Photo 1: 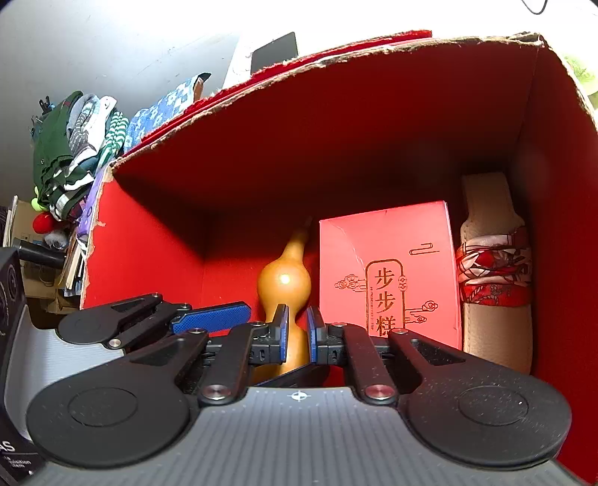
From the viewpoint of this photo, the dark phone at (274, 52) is 28.2 centimeters away.
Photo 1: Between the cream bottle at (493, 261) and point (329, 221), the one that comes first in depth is the cream bottle at (493, 261).
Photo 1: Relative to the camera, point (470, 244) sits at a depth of 12.5 centimeters.
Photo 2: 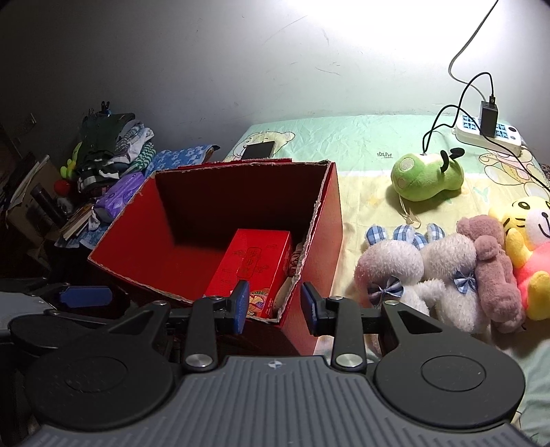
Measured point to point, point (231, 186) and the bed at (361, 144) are 27.8 centimeters apart.
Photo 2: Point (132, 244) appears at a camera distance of 31.9 centimeters.
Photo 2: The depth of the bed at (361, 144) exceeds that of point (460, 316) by 28.1 centimeters.
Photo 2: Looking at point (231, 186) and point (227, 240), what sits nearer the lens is point (231, 186).
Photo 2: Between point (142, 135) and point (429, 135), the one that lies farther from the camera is point (142, 135).
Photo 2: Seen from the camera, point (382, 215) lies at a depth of 32.7 centimeters.
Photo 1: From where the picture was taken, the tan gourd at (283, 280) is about 16.9 centimeters away.
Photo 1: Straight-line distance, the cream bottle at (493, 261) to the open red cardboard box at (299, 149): 11.9 centimeters.
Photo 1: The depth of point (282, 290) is 16.8 centimeters.
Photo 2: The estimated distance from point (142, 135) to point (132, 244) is 47.0 centimeters.
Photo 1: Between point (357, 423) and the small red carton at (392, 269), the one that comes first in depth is point (357, 423).
